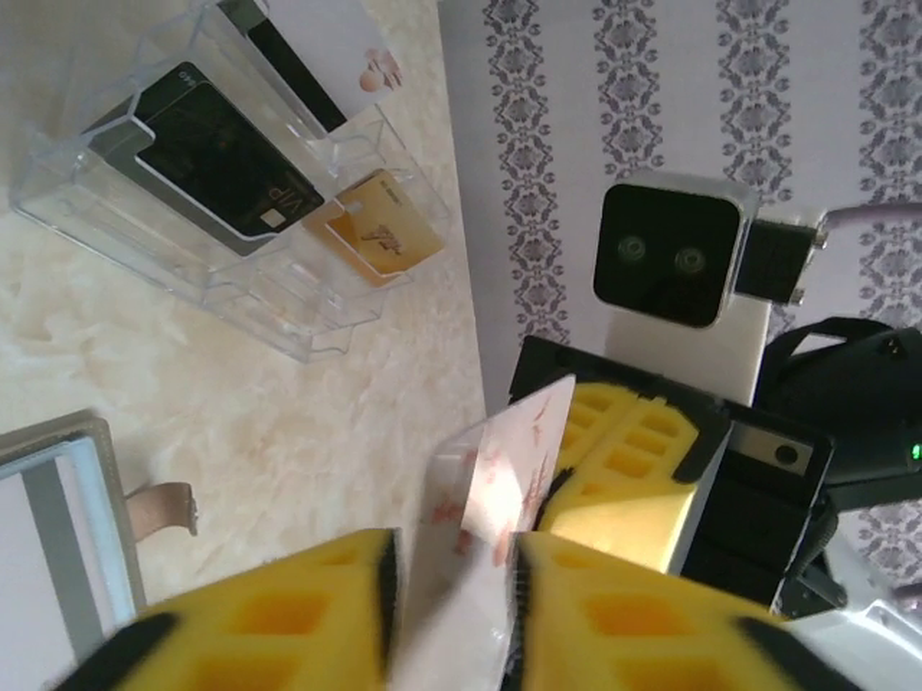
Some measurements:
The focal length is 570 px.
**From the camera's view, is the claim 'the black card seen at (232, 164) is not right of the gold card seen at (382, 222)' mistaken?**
No

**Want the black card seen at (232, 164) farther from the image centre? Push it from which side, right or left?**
Right

